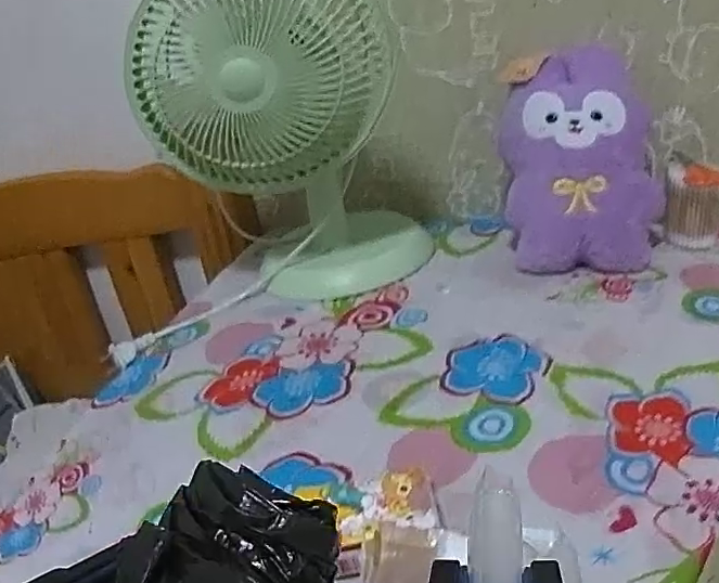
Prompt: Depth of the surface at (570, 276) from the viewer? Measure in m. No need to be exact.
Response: Around 0.56 meters.

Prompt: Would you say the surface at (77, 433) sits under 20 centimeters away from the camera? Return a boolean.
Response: False

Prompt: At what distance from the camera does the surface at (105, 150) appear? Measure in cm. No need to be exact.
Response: Around 83 centimeters.

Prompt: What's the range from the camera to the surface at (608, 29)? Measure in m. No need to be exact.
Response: Around 0.59 meters.

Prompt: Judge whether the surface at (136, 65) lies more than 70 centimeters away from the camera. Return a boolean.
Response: False

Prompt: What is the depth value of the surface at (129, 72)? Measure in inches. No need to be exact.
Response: Around 20 inches.

